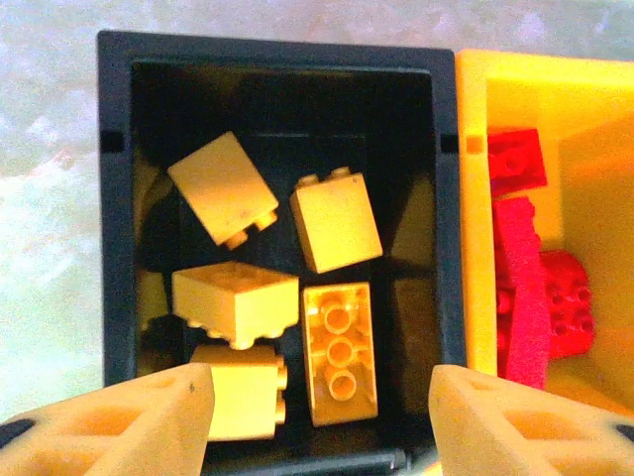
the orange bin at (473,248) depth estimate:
13.8cm
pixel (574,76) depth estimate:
14.8cm
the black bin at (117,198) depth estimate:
11.9cm
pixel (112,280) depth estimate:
11.8cm
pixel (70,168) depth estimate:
18.9cm
